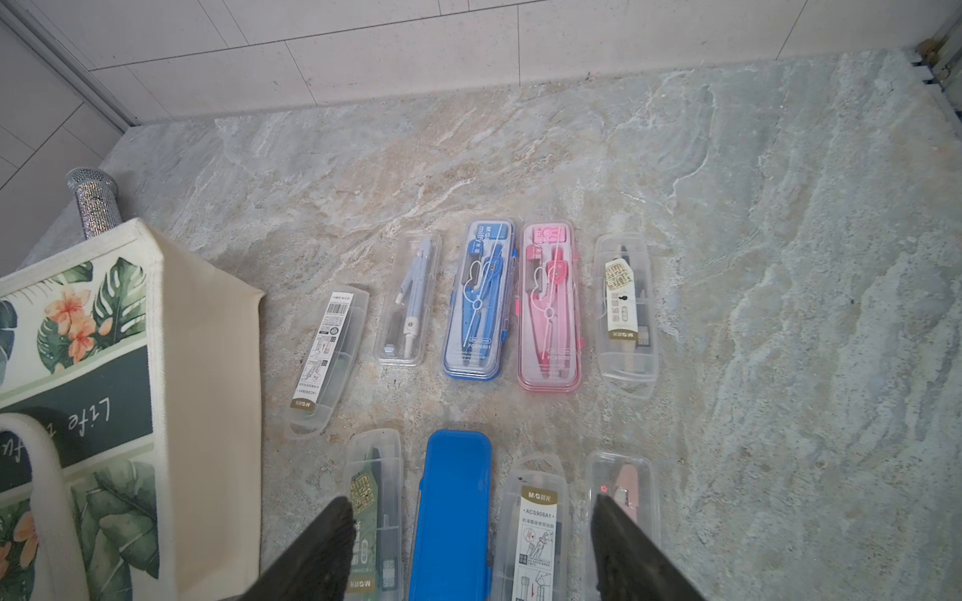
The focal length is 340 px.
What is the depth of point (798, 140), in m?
0.335
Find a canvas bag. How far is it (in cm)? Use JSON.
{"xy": [132, 341], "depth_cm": 25.0}
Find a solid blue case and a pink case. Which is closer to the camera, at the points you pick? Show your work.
Solid blue case: at (449, 566), depth ≈ 23.0 cm
Pink case: at (546, 303), depth ≈ 29.7 cm
Compare the depths: 23.0 < 29.7
Closer to the camera: solid blue case
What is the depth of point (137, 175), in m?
0.541
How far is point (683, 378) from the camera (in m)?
0.260
